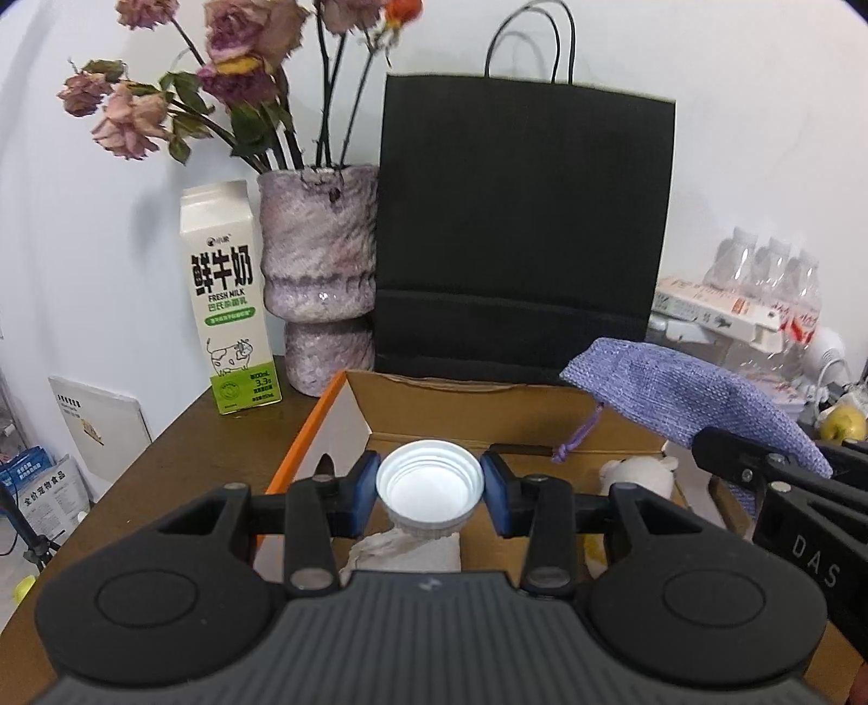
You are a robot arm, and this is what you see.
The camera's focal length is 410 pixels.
I'm curious how wide the white bottle cap seen at [429, 483] is. Use centimetres. Answer: 3.3
